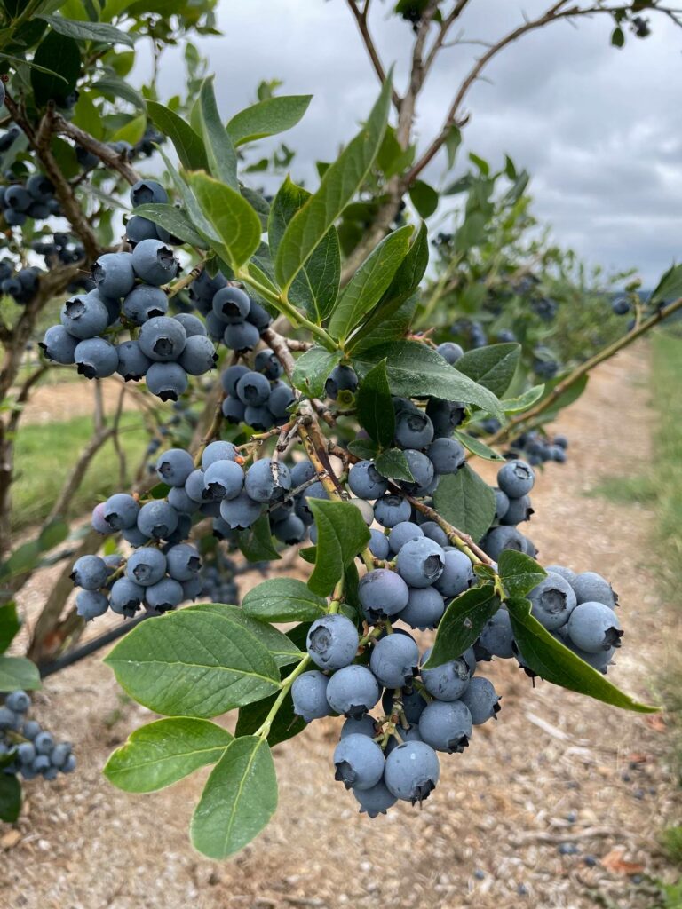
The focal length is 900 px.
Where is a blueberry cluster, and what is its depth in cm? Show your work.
Location: (138, 313)
Opposite edges: (130, 190), (162, 399)
Size in the image = √((162 − 130)² + (399 − 190)²) = 211 px
Real size ≈ 6.8 cm
Distance = focal length × real size ÷ size in the image = 900 × 6.8 ÷ 211 = 29.0 cm
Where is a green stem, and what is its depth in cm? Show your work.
Location: (288, 309)
Opposite edges: (238, 271), (337, 348)
Size in the image = √((337 − 238)² + (348 − 271)²) = 125 px
Real size ≈ 3.9 cm
Distance = focal length × real size ÷ size in the image = 900 × 3.9 ÷ 125 = 28.1 cm
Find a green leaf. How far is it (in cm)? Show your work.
Location: (331, 193)
Opposite edges: (278, 280), (389, 77)
Size in the image = √((389 − 278)² + (280 − 77)²) = 231 px
Real size ≈ 6.2 cm
Distance = focal length × real size ÷ size in the image = 900 × 6.2 ÷ 231 = 24.2 cm
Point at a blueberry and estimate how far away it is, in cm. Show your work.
Location: (412, 771)
Opposite edges: (403, 800), (421, 742)
Size in the image = √((421 − 403)² + (800 − 742)²) = 61 px
Real size ≈ 1.7 cm
Distance = focal length × real size ÷ size in the image = 900 × 1.7 ÷ 61 = 25.1 cm
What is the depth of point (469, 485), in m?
0.32
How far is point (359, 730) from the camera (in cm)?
26.8
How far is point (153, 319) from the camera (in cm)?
28.9
